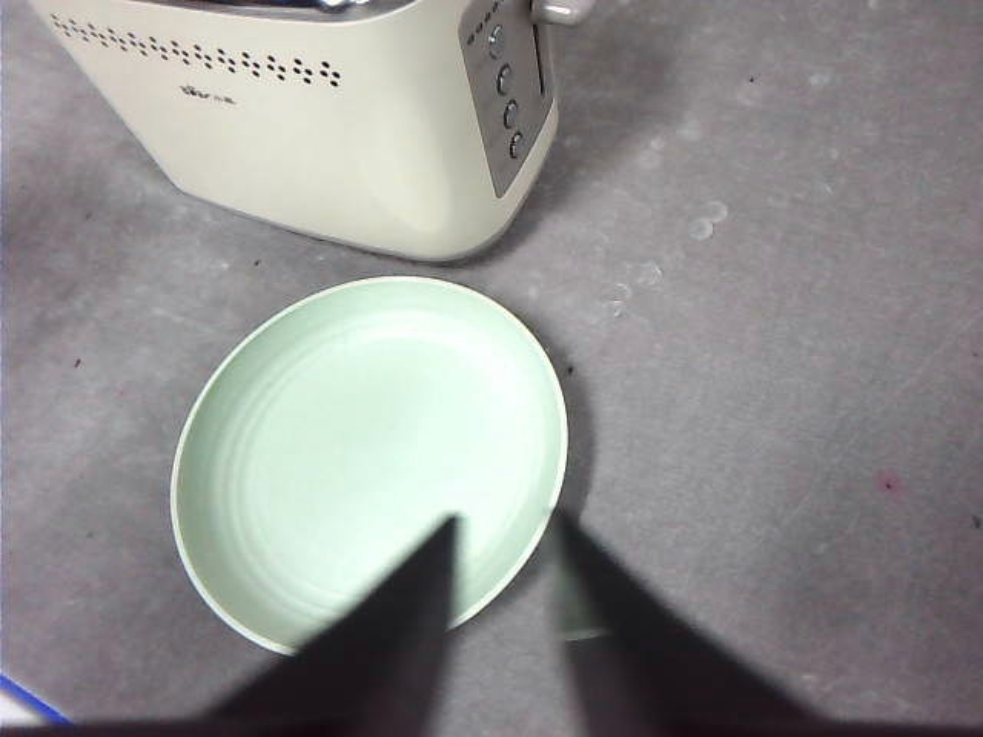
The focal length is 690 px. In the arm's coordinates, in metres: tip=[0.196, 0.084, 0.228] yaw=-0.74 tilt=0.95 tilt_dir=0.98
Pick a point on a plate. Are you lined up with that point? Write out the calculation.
Plate: at (393, 403)
Going straight down, the gripper lands at: (598, 695)
Gap right in the image ~ -0.100 m
Gap up in the image ~ 0.143 m
Image right, in the arm's axes = (cos(yaw), sin(yaw)) = (cos(-0.74), sin(-0.74)) = (0.738, -0.674)
Image up, in the arm's axes = (-sin(yaw), cos(yaw)) = (0.674, 0.738)
Move = gap right * image right + gap up * image up = -0.100 * (0.738, -0.674) + 0.143 * (0.674, 0.738) = (0.023, 0.173) m
Target = tip + move = (0.196, 0.084) + (0.023, 0.173) = (0.219, 0.257) m
Distance to move = sqrt(0.023**2 + 0.173**2) = 0.175 m
Lined up (within 0.02 m)? 0.175 >= 0.02, so no
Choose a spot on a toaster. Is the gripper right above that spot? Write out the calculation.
Toaster: at (387, 126)
Going straight down, the gripper lands at: (598, 695)
Gap right in the image ~ -0.070 m
Gap up in the image ~ 0.218 m
Image right, in the arm's axes = (cos(yaw), sin(yaw)) = (cos(-0.74), sin(-0.74)) = (0.738, -0.674)
Image up, in the arm's axes = (-sin(yaw), cos(yaw)) = (0.674, 0.738)
Move = gap right * image right + gap up * image up = -0.070 * (0.738, -0.674) + 0.218 * (0.674, 0.738) = (0.095, 0.208) m
Target = tip + move = (0.196, 0.084) + (0.095, 0.208) = (0.291, 0.292) m
Distance to move = sqrt(0.095**2 + 0.208**2) = 0.229 m
Lined up (within 0.02 m)? 0.229 >= 0.02, so no
